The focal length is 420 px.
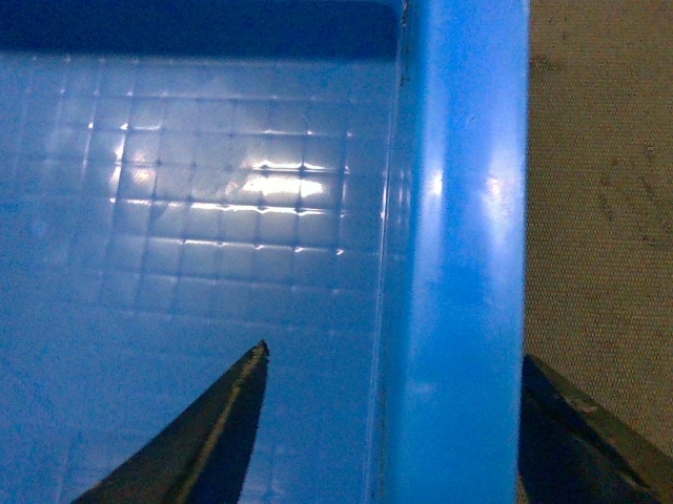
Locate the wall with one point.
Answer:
(394, 358)

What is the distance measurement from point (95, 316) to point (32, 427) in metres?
0.061

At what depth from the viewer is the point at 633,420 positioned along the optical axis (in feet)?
0.661

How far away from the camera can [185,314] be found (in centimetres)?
22.3

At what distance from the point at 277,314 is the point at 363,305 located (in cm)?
4.6

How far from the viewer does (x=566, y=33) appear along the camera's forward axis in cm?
23.8

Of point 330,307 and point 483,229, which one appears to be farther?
point 330,307

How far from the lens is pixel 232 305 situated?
222mm

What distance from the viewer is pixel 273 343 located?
21.8cm

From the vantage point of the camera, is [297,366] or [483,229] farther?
[297,366]

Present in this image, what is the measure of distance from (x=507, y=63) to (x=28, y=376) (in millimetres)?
258

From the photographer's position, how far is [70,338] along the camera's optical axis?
0.730 feet

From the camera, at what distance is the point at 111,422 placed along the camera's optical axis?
215 millimetres

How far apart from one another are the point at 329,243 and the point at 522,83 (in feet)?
0.498

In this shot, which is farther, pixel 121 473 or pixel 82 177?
pixel 82 177

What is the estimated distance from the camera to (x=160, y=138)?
23.0cm

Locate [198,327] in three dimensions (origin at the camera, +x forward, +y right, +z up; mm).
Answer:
(222, -77, -35)

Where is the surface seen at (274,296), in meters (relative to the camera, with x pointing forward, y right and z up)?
(0.216, -0.035, -0.018)
